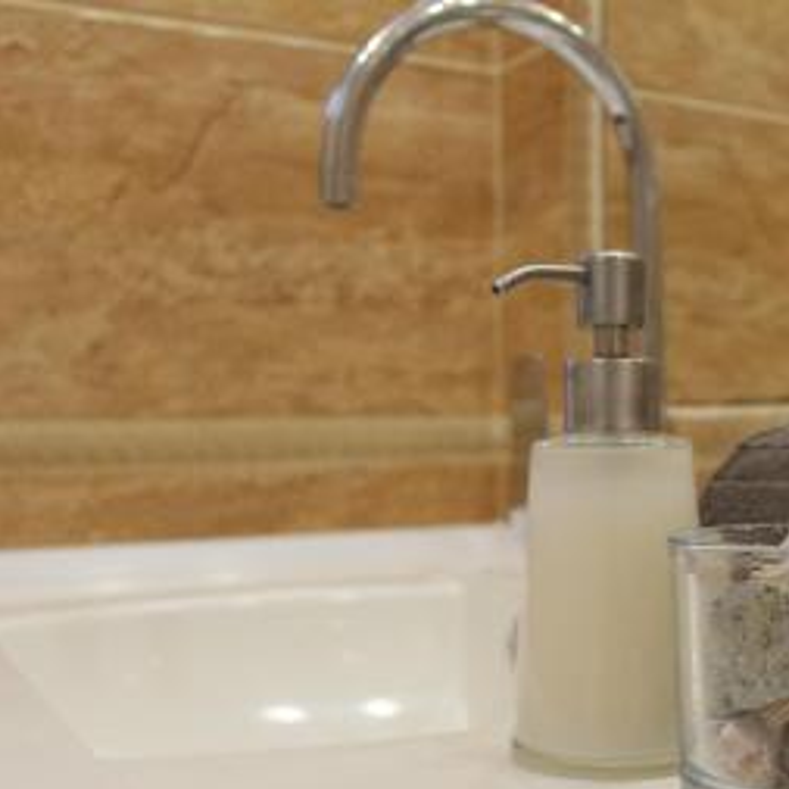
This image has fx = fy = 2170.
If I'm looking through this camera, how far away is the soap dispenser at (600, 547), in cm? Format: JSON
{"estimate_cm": 76.3}
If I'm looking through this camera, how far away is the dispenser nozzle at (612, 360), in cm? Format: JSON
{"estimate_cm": 78.3}
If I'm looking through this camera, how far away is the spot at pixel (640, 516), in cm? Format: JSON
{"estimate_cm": 76.5}
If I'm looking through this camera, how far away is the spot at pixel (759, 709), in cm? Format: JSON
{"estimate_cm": 66.5}
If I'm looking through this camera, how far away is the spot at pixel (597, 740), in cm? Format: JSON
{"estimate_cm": 75.1}
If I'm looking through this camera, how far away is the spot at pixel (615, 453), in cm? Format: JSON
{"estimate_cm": 77.0}
